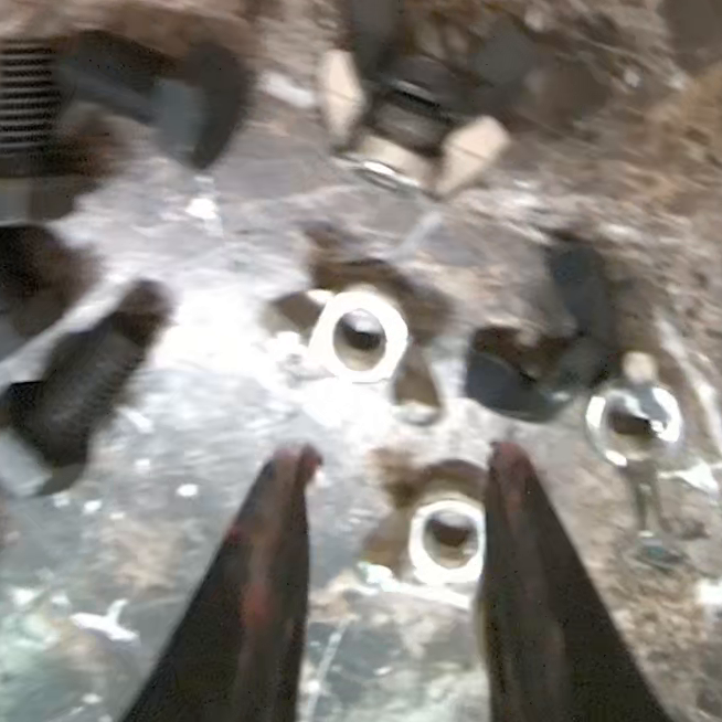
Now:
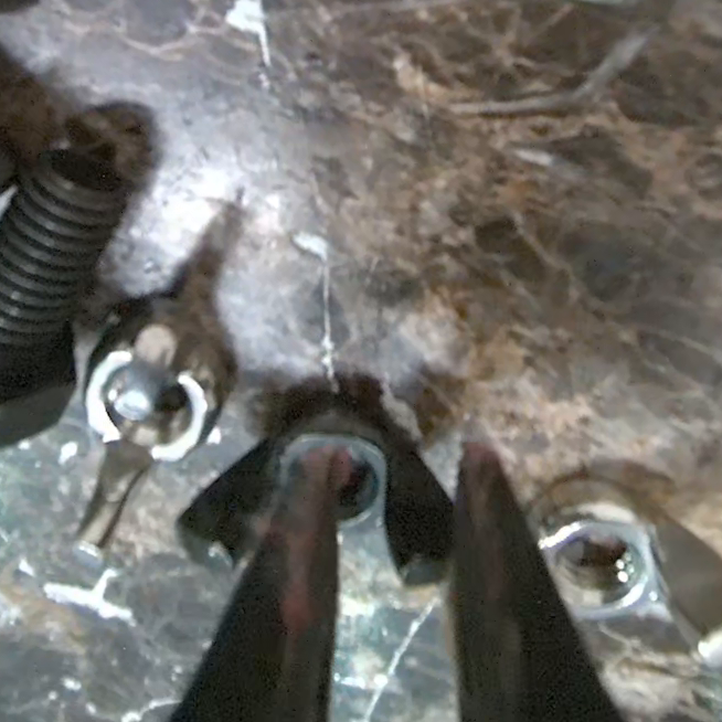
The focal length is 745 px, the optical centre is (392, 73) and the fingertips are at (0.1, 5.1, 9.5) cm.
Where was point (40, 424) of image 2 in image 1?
[73, 484]
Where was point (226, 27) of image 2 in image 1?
[190, 216]
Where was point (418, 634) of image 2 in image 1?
[339, 644]
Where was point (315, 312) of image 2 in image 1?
[253, 398]
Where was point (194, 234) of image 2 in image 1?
[174, 349]
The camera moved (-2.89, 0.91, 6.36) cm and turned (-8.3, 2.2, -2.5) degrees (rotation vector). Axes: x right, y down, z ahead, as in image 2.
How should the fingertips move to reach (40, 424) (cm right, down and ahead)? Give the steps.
In image 1: (73, 484)
Lens distortion: small, but non-square pixels can throw off triangulation
Depth by eye ≈ 10.1 cm
Right of the camera ≈ -4.8 cm
Down from the camera ≈ 4.4 cm
From the fingertips = (right, down, depth) - fingertips = (-4.8, 4.4, 10.1) - (0.1, 5.1, 9.5) = (-4.9, -0.7, 0.6) cm
Between the fingers? maybe
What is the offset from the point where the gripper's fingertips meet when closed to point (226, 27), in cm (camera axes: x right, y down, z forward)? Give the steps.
In image 1: (190, 216)
Lens distortion: small, but non-square pixels can throw off triangulation
Depth by eye ≈ 9.7 cm
Right of the camera = (x - centre x) * depth / focal length = (226 - 392) * 9.7 / 745 = -2.2 cm
Down from the camera = (y - centre y) * depth / focal length = (27 - 73) * 9.7 / 745 = -0.6 cm
From the fingertips = (right, down, depth) - fingertips = (-2.2, -0.6, 9.7) - (0.1, 5.1, 9.5) = (-2.3, -5.7, 0.2) cm
Between the fingers? no
